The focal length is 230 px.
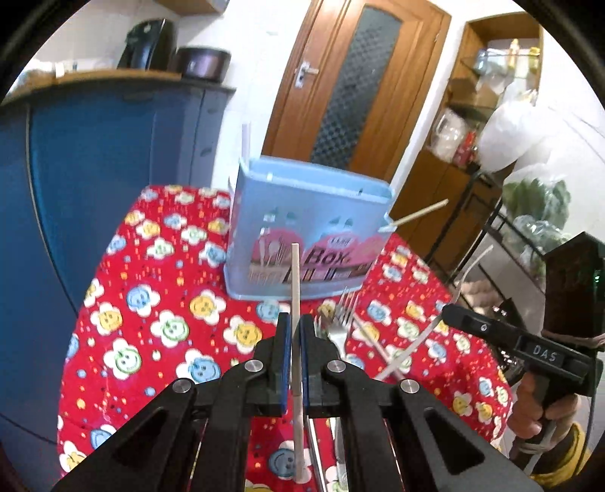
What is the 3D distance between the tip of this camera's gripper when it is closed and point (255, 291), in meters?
0.135

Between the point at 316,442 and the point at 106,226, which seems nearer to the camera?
the point at 316,442

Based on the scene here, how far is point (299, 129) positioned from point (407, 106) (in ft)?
2.348

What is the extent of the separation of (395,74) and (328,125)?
578 millimetres

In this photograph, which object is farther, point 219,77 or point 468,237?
point 219,77

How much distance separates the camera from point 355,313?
0.288m

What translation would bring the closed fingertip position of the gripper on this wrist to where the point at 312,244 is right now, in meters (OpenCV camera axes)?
(0.015, -0.050, 0.098)

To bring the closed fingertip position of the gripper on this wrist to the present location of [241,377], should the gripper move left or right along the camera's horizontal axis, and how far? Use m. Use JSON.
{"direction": "left", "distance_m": 0.020}

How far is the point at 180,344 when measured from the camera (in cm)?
19.0

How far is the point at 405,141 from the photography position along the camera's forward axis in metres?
1.273

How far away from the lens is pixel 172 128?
696 millimetres

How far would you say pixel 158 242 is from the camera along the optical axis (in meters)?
0.284

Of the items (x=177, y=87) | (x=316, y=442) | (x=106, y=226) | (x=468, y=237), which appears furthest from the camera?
(x=468, y=237)

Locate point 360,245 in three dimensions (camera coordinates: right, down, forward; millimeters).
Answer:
(71, -16, 259)

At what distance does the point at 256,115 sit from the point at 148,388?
4.825ft

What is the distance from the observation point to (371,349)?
0.815ft

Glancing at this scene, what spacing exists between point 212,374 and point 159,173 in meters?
0.831

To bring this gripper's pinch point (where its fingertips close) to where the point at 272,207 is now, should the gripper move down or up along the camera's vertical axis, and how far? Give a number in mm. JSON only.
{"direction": "up", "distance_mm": 78}

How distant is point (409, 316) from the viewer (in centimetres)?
31.3

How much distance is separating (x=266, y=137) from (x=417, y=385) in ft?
4.844

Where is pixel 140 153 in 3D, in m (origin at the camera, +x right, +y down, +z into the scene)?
(-0.495, -0.332, 0.554)

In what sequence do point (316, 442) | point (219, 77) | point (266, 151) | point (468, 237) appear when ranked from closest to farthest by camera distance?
point (316, 442)
point (468, 237)
point (219, 77)
point (266, 151)

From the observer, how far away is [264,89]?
3.673 ft

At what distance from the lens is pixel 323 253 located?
0.241 m

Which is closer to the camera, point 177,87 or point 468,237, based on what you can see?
point 177,87

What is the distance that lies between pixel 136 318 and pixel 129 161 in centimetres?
58.2

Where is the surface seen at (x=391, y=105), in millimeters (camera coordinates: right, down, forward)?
(586, -958, 1139)
